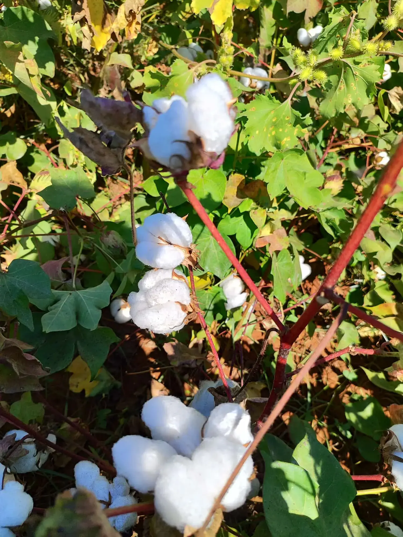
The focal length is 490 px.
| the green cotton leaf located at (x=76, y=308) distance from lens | 19.2 inches |
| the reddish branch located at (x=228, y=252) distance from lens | 12.0 inches |
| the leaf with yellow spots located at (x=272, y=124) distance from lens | 21.6 inches |
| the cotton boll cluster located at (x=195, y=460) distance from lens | 11.0 inches |
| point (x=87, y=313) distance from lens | 18.7 inches |
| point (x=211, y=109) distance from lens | 10.0 inches |
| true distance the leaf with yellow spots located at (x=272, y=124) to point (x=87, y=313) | 11.4 inches |
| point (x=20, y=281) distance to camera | 18.2 inches |
